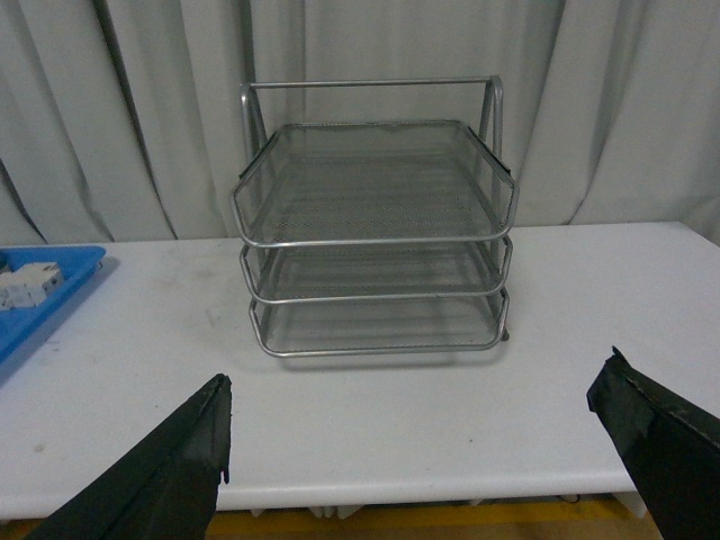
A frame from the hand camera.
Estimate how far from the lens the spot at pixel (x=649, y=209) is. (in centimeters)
About 72.6 centimetres from the camera.
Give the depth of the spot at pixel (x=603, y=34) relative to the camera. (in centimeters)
Looks like 59.4 centimetres.
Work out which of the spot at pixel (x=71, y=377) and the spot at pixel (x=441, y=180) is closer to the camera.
the spot at pixel (x=71, y=377)
